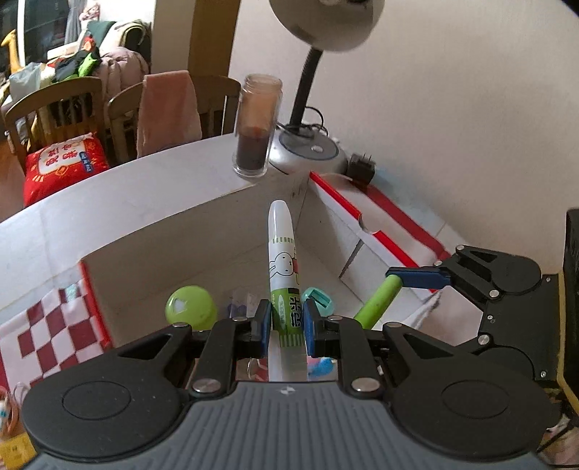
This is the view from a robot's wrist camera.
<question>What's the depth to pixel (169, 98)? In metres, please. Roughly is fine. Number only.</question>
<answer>0.68</answer>
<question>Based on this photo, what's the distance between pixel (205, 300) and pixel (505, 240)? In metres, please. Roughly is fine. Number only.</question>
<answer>0.61</answer>
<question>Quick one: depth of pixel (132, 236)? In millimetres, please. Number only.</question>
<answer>212</answer>
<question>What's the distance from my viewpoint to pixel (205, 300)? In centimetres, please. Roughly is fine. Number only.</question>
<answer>21</answer>
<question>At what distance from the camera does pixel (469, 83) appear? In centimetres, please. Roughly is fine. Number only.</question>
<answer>38</answer>
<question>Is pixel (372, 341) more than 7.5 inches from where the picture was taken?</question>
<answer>no</answer>
